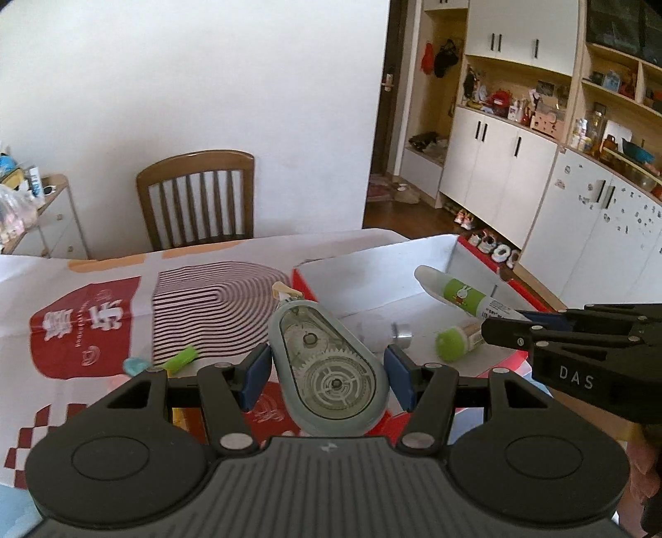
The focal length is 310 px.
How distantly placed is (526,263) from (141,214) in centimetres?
227.5

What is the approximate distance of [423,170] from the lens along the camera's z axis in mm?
2726

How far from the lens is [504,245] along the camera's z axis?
2028 millimetres

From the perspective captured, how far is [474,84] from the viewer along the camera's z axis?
1.990 metres

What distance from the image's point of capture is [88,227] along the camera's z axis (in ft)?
3.250

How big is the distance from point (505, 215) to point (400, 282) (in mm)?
1948

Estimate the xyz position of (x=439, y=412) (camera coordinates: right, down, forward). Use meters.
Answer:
(0.029, 0.035, 0.070)

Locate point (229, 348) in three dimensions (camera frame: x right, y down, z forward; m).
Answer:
(-0.129, 0.096, 0.387)

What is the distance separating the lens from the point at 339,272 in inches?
15.76

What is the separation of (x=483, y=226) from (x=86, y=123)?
262.8 cm

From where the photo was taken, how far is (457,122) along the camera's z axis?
214.7 centimetres

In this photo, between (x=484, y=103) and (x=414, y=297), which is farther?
(x=484, y=103)

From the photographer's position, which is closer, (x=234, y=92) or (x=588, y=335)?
(x=588, y=335)

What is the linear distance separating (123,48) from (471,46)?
2.339 m

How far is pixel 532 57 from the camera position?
1.304 metres

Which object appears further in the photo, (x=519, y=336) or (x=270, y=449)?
(x=519, y=336)

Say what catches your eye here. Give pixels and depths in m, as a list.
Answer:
- wooden chair (197, 199): 1.125 m
- box (331, 282): 0.402 m
- small silver cap (402, 331): 0.392 m
- grey-green correction tape dispenser (327, 368): 0.137 m
- green clip (182, 358): 0.348 m

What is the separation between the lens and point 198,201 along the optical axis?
3.713 feet
